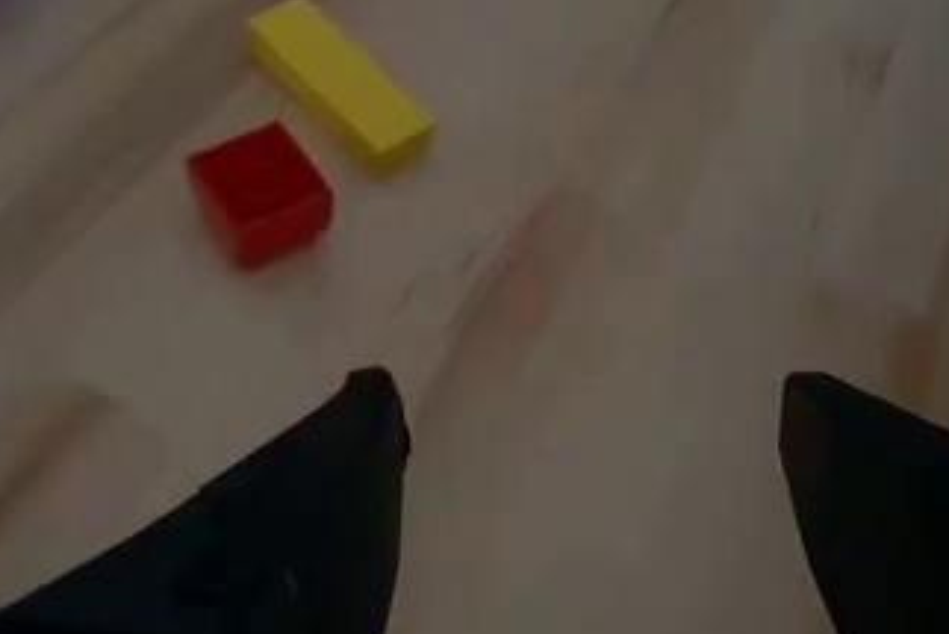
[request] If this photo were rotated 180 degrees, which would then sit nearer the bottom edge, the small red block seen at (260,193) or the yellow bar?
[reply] the yellow bar
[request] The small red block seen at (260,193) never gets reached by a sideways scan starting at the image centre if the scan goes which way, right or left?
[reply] right
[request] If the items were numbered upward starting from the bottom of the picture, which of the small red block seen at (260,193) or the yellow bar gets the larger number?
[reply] the yellow bar
